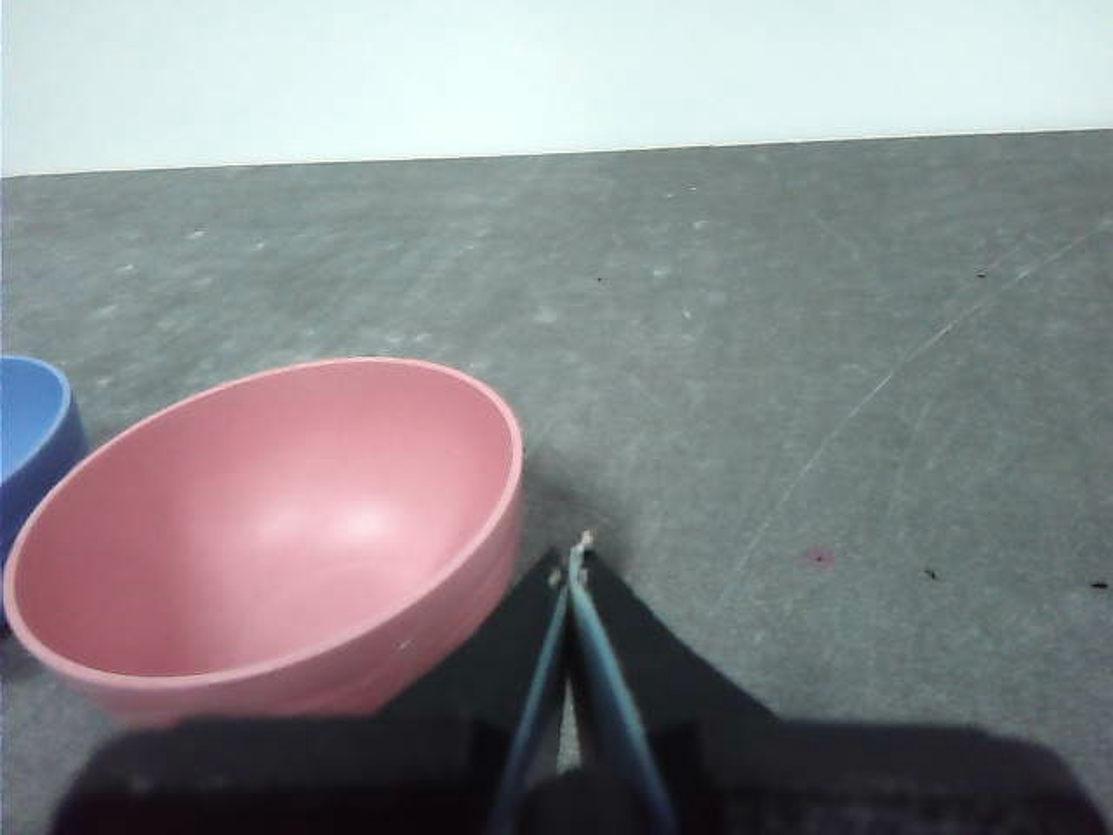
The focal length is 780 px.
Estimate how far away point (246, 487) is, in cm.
29.9
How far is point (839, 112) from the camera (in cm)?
70.0
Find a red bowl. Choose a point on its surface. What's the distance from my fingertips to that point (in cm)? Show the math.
Where the fingertips would meet: pixel (569, 566), depth ≈ 13.4 cm
Red bowl: pixel (287, 540), depth ≈ 30.1 cm
Ahead = object depth - fingertip depth = 30.1 - 13.4 = 16.7 cm
Right of the fingertips ≈ -10.8 cm
Down from the fingertips ≈ 2.2 cm
Total distance = sqrt(ahead^2 + right^2 + down^2) = sqrt(16.7^2 + (-10.8)^2 + 2.2^2) = 20.0 cm
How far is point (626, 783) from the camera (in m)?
0.074
